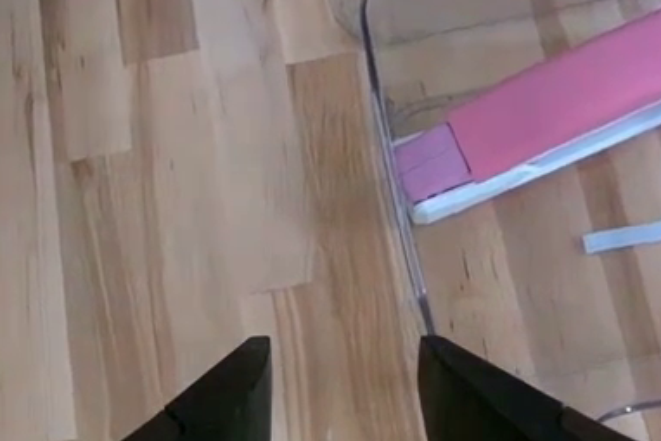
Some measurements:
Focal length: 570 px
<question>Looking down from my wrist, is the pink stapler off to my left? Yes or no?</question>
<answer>no</answer>
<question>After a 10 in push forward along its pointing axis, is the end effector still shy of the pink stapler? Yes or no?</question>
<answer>no</answer>
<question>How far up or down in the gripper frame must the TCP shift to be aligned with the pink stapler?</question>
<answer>up: 1.9 in</answer>
